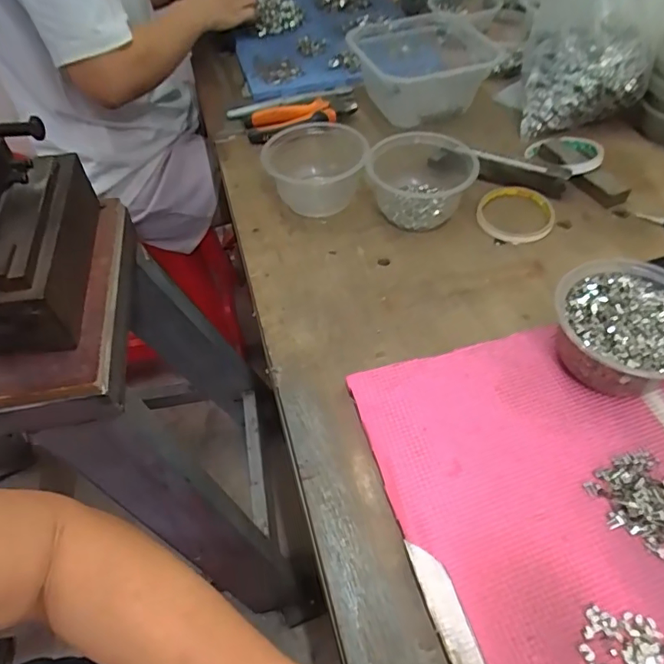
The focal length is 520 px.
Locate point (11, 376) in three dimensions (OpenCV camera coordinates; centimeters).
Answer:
(-30.9, 4.3, 50.2)

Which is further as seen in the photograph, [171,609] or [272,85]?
[272,85]

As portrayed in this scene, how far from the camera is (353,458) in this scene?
40.6cm

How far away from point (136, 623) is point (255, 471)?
0.699m

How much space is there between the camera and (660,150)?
2.121ft

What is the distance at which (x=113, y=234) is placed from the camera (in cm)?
66.0

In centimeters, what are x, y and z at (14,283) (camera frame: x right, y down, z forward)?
(-28.4, -4.4, 46.6)

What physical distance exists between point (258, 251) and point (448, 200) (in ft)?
0.703

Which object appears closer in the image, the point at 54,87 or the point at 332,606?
the point at 332,606

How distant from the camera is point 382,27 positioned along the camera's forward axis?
0.773m

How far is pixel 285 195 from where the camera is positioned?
22.72 inches

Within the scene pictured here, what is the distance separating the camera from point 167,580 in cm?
30.9

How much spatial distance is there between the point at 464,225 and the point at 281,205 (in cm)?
20.2

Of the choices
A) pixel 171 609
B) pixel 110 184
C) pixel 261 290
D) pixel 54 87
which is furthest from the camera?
pixel 110 184

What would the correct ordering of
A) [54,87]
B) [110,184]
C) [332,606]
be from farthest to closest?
[110,184] → [54,87] → [332,606]

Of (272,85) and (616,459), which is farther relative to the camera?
(272,85)

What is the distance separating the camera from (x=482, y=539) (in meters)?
0.353

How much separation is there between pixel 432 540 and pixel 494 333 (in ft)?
0.672

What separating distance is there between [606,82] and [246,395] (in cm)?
80.1

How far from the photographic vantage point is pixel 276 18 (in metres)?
0.891

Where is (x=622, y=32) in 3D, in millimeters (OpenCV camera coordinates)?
(352, -363, 630)

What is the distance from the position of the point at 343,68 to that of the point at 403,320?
497 mm

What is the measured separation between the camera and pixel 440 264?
53.0cm
